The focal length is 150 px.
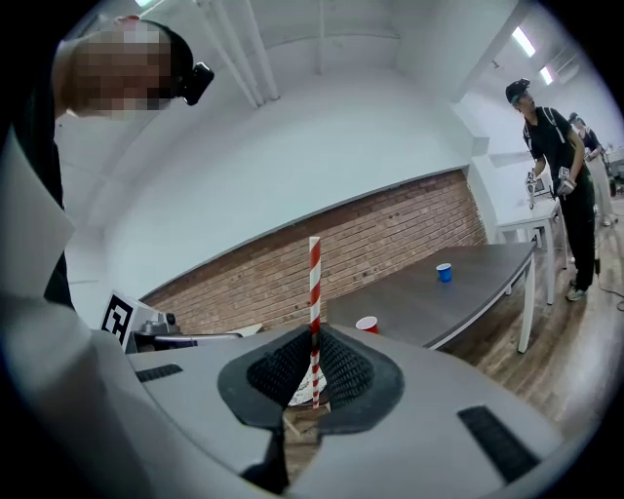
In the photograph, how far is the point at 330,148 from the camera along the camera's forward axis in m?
1.11

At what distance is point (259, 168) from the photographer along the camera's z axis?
1.13m

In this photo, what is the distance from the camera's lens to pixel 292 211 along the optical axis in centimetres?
110.8

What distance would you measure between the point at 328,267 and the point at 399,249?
2.116 ft

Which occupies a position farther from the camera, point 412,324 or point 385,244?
point 385,244

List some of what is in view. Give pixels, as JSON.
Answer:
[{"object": "red-and-white striped straw", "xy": [315, 284]}]

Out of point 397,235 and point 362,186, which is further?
point 397,235

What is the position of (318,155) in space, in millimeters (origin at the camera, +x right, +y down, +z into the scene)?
(38, -799, 1109)

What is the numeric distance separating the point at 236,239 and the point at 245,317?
731 mm

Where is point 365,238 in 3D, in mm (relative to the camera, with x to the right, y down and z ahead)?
(432, -106, 1202)

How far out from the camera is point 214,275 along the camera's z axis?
1.28m

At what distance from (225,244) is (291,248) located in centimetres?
55.9

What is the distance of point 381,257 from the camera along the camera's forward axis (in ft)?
3.90

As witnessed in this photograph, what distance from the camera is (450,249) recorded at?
3.379ft

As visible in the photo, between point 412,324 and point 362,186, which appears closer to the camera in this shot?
point 412,324

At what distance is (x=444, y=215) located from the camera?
45.89 inches

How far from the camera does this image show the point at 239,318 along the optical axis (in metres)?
1.25

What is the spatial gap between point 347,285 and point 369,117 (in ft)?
5.27
